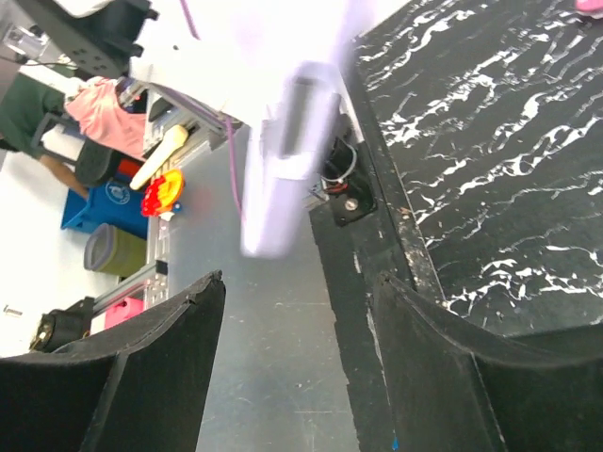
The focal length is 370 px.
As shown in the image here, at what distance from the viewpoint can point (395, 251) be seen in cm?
48.9

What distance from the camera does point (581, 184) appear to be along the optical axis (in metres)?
0.38

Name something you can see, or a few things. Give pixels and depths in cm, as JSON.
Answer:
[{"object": "blue bin", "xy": [95, 210], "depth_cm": 210.0}]

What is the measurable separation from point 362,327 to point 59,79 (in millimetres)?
1257

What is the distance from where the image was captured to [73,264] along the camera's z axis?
217.8 centimetres

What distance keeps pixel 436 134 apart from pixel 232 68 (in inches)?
11.16

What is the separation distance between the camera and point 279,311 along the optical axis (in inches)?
22.50

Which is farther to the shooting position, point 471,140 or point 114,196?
point 114,196

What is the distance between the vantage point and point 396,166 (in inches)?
20.88

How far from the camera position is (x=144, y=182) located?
39.53 inches

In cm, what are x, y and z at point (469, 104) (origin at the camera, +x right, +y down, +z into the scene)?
(22.4, -16.7, 49.0)

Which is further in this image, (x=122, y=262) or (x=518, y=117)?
(x=122, y=262)

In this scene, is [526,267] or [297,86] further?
[526,267]

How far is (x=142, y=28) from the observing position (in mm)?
393

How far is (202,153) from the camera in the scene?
883 millimetres

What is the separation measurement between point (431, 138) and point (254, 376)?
1.417 feet

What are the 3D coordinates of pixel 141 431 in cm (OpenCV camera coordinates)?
(-3.2, 4.1, 7.3)

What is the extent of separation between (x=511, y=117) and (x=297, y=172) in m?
0.47
